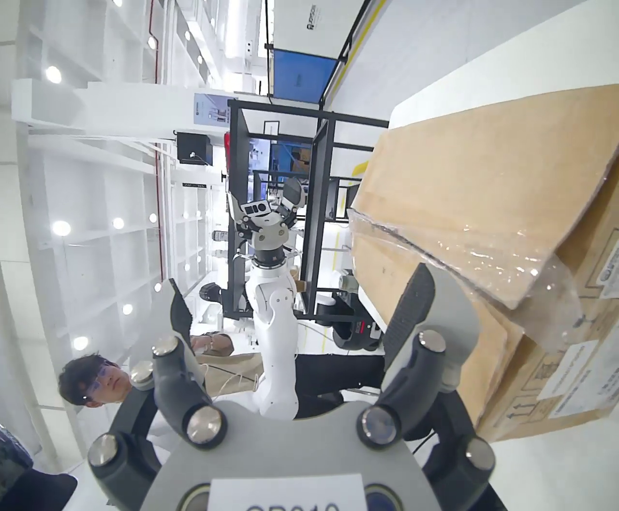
Input: Find how much deeper the surface at (387, 277) is than the surface at (447, 203) in this image. Answer in inches.
Output: around 3.8 inches
Input: How far off is the surface at (484, 309) from whoever took this picture? Answer in inches.
Output: around 6.1 inches
Input: What's the z-distance of the surface at (491, 181) from the camera? Answer in inches.
Output: around 6.6 inches
Input: Could you estimate how far the surface at (464, 212) is from the camera? Answer in inches.
Output: around 7.3 inches
Input: In terms of distance from the camera, does the surface at (222, 421) exceed the surface at (145, 121)?
Output: no
